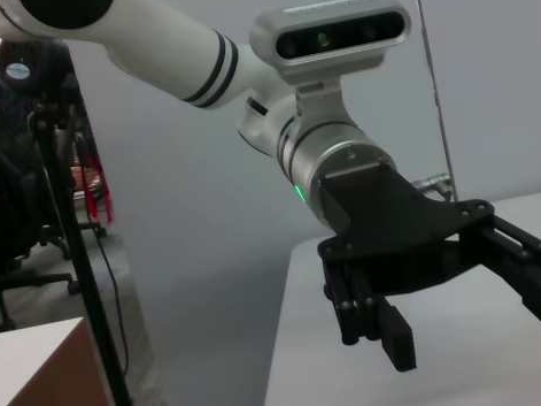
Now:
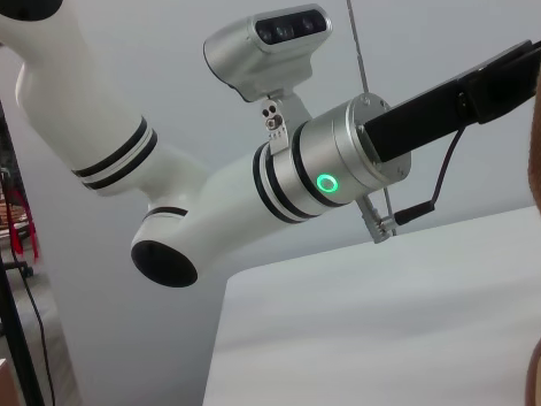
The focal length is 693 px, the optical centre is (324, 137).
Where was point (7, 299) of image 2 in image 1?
[82, 258]
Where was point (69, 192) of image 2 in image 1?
[141, 163]
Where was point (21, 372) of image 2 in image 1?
[96, 327]
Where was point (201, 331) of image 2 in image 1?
[267, 297]
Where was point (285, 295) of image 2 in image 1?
hidden
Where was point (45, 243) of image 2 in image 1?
[119, 210]
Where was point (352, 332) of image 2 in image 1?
[414, 305]
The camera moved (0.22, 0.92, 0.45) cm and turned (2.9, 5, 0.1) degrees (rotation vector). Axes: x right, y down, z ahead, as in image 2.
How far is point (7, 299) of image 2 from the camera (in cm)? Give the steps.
Match in image 1: (82, 258)
Lens distortion: small
Corrected for the turn = (82, 258) rotated by (-2.9, -5, -0.1) degrees = (9, 300)
Disparity in x = 9 - 7 = 2 px, too small to triangulate
Estimated depth ≈ 145.7 cm
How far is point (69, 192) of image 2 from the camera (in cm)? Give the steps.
Match in image 1: (141, 163)
Lens distortion: small
Corrected for the turn = (141, 163) rotated by (-2.9, -5, -0.1) degrees = (74, 200)
Disparity in y = 200 - 192 = 8 px, too small to triangulate
Estimated depth ≈ 78.6 cm
